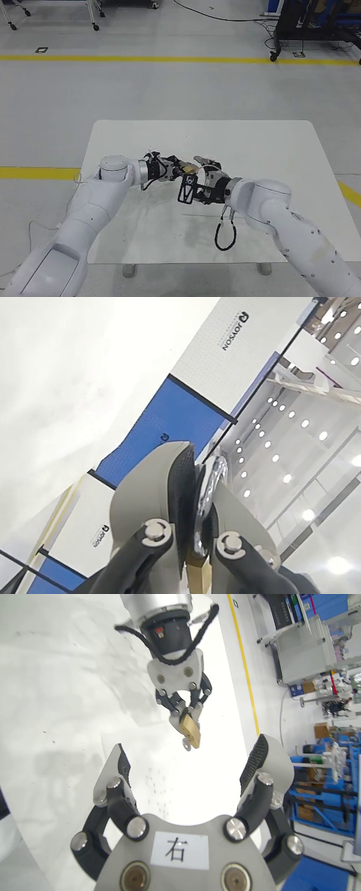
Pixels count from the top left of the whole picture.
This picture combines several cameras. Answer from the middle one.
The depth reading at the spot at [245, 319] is 2.94 meters.
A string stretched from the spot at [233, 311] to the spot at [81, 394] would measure 3.03 meters.
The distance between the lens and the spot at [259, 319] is 2.91 meters.
